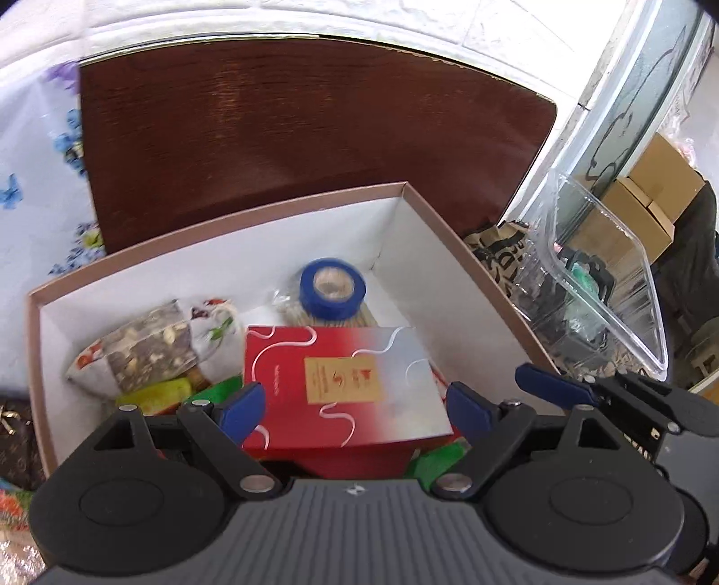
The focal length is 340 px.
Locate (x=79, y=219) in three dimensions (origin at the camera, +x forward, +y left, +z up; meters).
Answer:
(0.134, 0.152, 0.047)

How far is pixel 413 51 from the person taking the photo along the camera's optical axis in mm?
177

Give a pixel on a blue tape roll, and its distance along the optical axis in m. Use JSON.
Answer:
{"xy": [333, 292], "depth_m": 0.300}

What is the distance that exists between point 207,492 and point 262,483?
0.47 inches

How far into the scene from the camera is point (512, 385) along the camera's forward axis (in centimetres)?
23.5

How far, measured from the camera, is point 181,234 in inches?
7.32

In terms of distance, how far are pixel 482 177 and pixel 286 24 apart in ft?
0.907

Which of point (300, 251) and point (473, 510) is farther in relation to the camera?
point (300, 251)

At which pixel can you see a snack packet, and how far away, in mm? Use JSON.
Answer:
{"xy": [144, 356], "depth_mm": 191}

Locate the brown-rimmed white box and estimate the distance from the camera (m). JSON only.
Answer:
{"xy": [224, 249], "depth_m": 0.218}

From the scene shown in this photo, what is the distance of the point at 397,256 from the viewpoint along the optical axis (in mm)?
311

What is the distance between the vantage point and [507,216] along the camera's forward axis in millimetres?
536

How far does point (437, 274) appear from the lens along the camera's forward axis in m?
0.273

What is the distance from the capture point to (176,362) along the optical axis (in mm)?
209

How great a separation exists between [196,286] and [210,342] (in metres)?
0.043

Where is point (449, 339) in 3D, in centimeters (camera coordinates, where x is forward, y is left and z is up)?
(28.6, -8.3, -3.2)

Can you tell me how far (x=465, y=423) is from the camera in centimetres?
11.8

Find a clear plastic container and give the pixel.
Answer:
(598, 288)

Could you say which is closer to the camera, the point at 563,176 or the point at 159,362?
the point at 159,362

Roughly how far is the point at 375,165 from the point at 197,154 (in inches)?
5.48

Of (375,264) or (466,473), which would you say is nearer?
(466,473)
